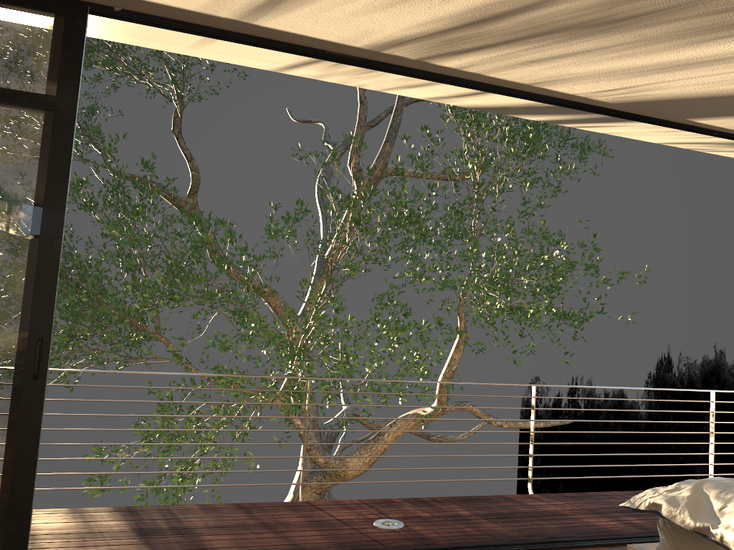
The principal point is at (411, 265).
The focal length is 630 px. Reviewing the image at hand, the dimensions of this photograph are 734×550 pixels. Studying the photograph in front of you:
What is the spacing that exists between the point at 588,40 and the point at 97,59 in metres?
8.74

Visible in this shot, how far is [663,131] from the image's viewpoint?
4223 mm

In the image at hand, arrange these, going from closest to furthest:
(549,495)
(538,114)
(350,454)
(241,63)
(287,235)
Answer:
(241,63), (538,114), (549,495), (287,235), (350,454)

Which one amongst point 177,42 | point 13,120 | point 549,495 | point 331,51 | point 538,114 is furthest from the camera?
point 549,495

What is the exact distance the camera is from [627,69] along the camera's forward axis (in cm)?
289

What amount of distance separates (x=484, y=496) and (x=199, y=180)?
7.85 m

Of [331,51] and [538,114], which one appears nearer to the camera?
[331,51]

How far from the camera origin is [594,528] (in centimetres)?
379

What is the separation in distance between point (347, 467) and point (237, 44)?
8.96 m

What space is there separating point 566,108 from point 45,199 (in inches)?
112

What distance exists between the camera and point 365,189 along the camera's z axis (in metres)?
11.9

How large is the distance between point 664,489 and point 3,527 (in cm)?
273

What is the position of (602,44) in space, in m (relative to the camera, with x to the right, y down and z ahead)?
(0.78, -0.90, 2.58)

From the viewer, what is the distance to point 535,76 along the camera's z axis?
10.5 ft

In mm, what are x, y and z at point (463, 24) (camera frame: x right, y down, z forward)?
(209, -965, 2536)

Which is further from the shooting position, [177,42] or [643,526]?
[643,526]

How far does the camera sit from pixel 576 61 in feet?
9.38

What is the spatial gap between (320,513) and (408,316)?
4.44 meters

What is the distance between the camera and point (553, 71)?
120 inches

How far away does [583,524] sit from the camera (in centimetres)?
385

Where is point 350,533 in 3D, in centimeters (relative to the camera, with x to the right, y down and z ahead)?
(-33, 145, 343)

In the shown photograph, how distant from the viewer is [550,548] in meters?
3.39

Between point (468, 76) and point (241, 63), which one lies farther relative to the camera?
point (241, 63)
